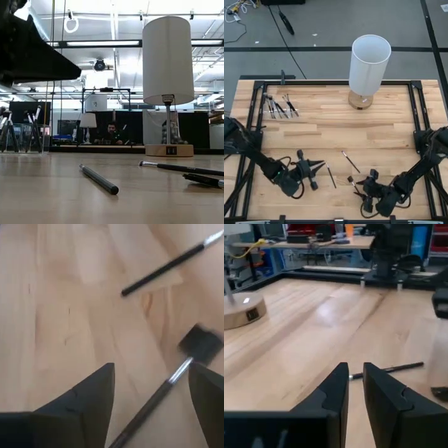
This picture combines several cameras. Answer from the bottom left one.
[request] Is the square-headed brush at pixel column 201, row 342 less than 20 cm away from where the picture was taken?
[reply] Yes.
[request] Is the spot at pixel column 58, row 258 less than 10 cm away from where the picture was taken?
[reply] No.
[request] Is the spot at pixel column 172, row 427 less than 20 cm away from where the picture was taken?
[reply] Yes.
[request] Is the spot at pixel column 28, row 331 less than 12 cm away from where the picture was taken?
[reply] No.
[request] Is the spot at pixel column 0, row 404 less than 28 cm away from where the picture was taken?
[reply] Yes.
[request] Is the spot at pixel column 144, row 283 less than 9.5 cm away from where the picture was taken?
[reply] No.
